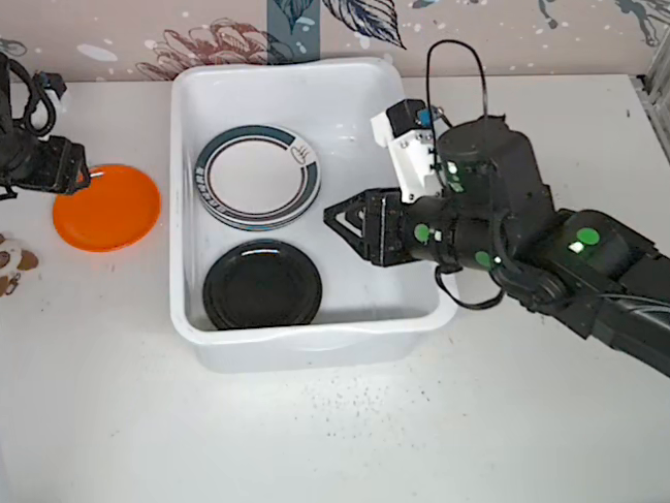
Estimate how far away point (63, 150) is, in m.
0.907
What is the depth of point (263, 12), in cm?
117.3
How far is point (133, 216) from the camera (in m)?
1.056
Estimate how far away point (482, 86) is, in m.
0.537
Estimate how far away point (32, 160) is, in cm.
88.5
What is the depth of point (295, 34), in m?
1.211
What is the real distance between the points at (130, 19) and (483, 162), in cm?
76.0
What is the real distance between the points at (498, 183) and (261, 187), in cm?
54.5
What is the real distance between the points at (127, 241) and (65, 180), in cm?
14.0
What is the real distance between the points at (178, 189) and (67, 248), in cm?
22.4
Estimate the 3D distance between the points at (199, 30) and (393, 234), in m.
0.640
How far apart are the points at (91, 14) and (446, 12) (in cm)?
55.7
